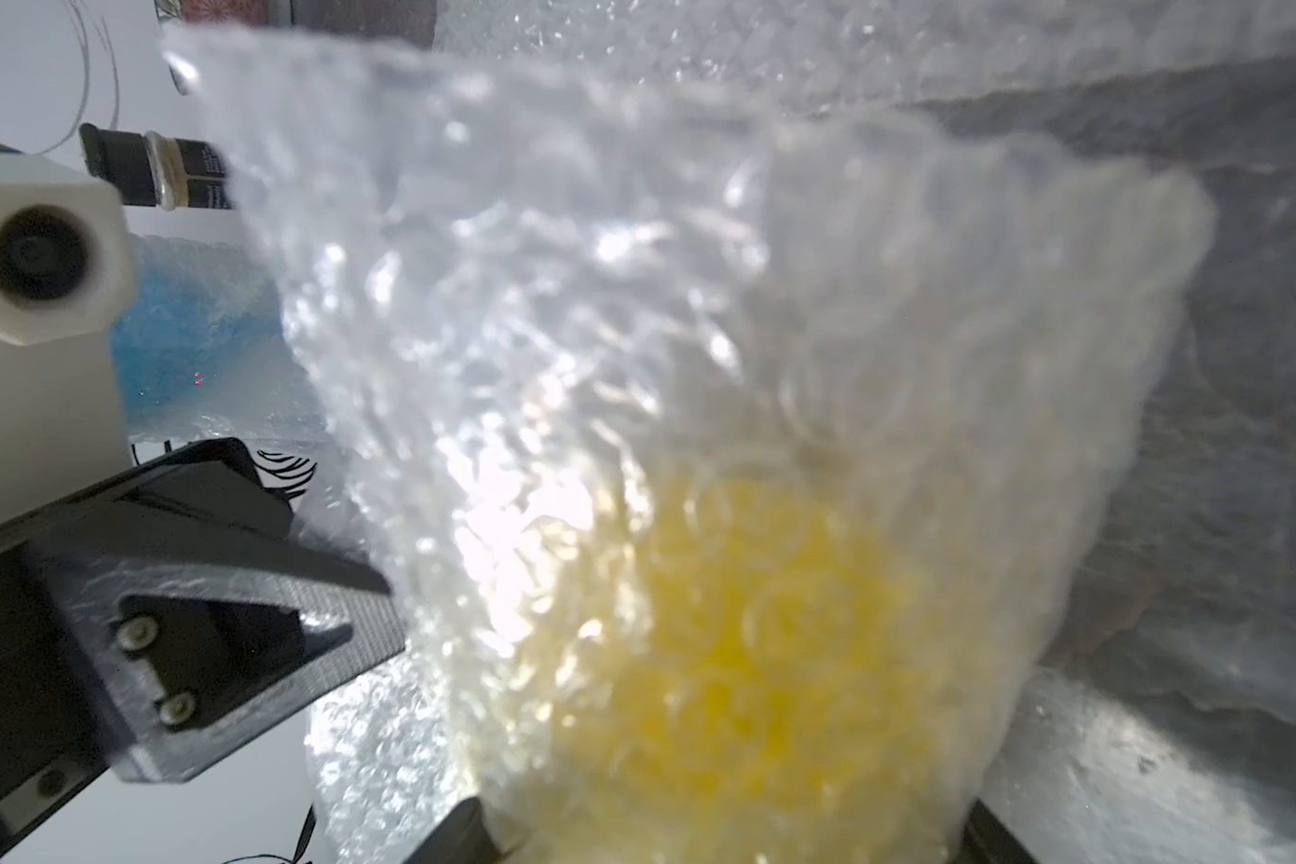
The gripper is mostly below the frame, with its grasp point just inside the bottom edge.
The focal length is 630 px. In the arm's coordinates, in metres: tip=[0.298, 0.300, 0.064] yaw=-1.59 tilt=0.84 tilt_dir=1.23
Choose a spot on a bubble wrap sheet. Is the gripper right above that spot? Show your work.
Bubble wrap sheet: pixel (825, 9)
Going straight down, the gripper lands at: (721, 824)
Offset right in the image ~ -0.026 m (as if seen from straight overhead; perspective puts the point's pixel right of the landing spot)
Offset up in the image ~ 0.124 m
Image right, in the arm's axes = (cos(yaw), sin(yaw)) = (cos(-1.59), sin(-1.59)) = (-0.019, -1.000)
Image up, in the arm's axes = (-sin(yaw), cos(yaw)) = (1.000, -0.019)
Move = offset right * image right + offset up * image up = -0.026 * (-0.019, -1.000) + 0.124 * (1.000, -0.019) = (0.124, 0.024) m
Target = tip + move = (0.298, 0.300) + (0.124, 0.024) = (0.422, 0.324) m
Distance to move = sqrt(0.124**2 + 0.024**2) = 0.126 m
Lined up (within 0.02 m)? 0.126 >= 0.02, so no
